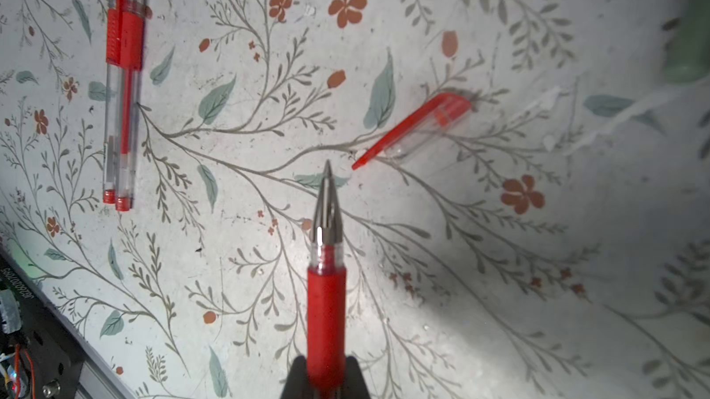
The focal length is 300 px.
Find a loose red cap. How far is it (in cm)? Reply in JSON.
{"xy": [414, 130], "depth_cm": 12.5}
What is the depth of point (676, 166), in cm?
9.7
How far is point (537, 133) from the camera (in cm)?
11.1
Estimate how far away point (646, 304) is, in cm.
10.3
